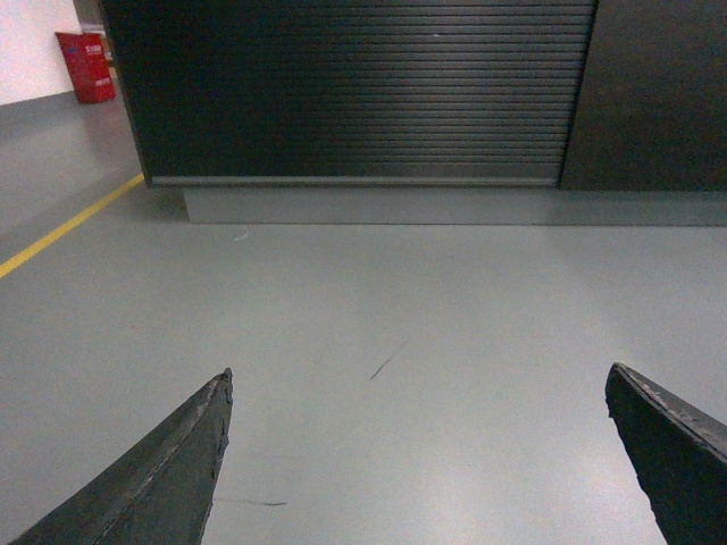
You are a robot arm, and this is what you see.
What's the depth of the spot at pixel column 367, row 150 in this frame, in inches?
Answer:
Somewhere near 54.6 inches.
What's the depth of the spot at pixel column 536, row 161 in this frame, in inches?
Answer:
Somewhere near 54.7 inches.
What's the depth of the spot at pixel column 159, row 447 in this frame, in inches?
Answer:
Somewhere near 3.0 inches.
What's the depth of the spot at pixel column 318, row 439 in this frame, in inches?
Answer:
Somewhere near 31.5 inches.
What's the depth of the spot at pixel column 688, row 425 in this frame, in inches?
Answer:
Somewhere near 3.0 inches.
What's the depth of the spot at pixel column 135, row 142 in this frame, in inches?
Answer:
Somewhere near 54.7 inches.
